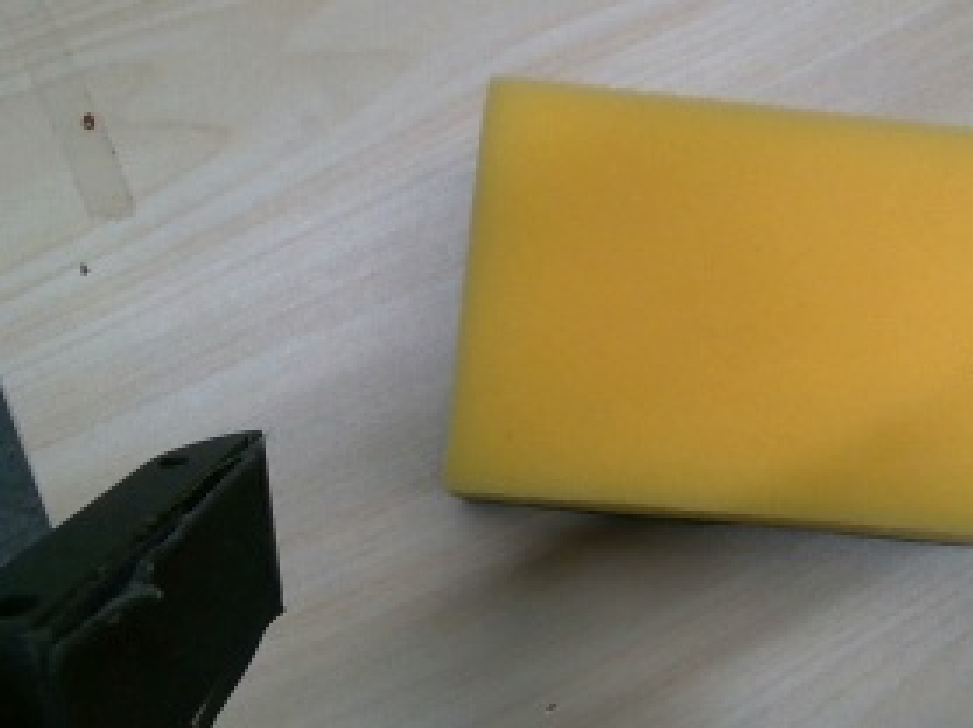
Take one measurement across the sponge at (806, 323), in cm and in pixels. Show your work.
Real size ≈ 7.0 cm
Edges: (785, 524), (828, 116)
Size in pixels = √((828 − 785)² + (524 − 116)²) = 410 px
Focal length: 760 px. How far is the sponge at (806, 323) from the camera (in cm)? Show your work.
Depth = focal length × real size / size in pixels = 760 × 7.0 / 410 = 13.0 cm
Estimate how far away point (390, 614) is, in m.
0.147
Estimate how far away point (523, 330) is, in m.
0.122
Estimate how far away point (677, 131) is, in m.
0.129
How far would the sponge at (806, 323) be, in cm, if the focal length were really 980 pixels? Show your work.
Depth = focal length × real size / size in pixels = 980 × 7.0 / 410 = 16.7 cm
